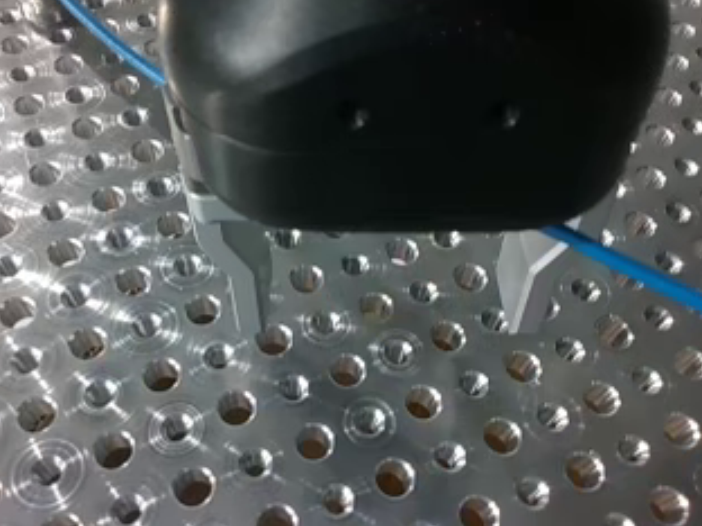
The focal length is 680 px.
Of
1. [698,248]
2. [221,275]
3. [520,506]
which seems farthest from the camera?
[698,248]

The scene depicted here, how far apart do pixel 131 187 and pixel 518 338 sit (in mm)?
115

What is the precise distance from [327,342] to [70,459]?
0.214ft

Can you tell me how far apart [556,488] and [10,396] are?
5.06 inches

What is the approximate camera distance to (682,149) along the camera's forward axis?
0.733 ft

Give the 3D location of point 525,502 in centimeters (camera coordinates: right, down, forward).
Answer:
(4.0, 5.5, 15.7)

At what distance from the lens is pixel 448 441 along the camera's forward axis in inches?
6.37

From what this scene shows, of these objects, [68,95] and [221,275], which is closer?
[221,275]

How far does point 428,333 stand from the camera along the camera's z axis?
177 millimetres

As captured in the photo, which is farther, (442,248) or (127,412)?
(442,248)

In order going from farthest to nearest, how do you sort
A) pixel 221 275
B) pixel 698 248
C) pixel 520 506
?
1. pixel 698 248
2. pixel 221 275
3. pixel 520 506

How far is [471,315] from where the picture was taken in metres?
0.181

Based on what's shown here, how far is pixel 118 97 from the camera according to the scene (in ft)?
0.696

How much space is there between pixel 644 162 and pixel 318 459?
140 millimetres

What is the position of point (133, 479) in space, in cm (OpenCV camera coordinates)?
(-4.8, 4.8, 15.0)

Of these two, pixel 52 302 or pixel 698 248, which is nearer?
pixel 52 302

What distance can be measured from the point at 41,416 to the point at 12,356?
16 mm

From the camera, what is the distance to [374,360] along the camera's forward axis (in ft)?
0.563

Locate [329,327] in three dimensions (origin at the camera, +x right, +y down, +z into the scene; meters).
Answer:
(-0.006, 0.017, 0.176)

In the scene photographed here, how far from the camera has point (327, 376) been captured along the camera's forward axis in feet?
0.551

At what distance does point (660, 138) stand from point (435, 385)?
12.3 cm

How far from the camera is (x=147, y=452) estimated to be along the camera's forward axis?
153 mm

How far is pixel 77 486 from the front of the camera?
148mm
